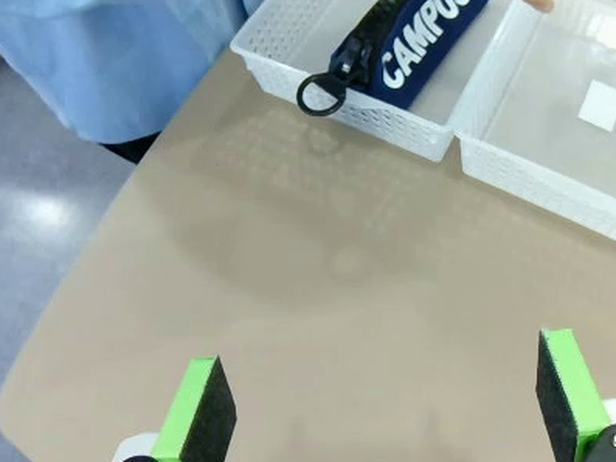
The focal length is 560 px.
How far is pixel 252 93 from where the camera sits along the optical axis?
55.1 centimetres

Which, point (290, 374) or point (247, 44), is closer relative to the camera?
point (290, 374)

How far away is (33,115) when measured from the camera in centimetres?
185.7

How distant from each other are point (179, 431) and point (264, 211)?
396 millimetres

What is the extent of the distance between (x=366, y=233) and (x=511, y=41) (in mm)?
217

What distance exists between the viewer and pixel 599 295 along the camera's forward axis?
42.1 centimetres

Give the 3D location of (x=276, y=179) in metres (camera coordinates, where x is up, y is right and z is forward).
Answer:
(0.047, -0.028, 0.511)

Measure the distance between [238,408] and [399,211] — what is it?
0.701 feet

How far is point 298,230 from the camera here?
0.488 meters

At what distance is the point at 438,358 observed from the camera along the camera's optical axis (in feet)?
1.403

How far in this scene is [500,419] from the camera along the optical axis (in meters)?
0.401

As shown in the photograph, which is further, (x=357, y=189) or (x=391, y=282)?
(x=357, y=189)

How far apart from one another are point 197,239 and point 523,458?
331mm

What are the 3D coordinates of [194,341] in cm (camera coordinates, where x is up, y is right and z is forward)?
(-9.4, -9.6, 46.7)

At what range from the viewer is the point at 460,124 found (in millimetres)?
419

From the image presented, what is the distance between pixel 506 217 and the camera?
459 millimetres

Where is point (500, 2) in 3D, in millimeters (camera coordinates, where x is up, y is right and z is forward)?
(245, 206, 547)

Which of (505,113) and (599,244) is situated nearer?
(599,244)

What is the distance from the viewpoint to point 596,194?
0.379 m

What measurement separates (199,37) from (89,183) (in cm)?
128.2

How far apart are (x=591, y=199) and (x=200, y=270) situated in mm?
329
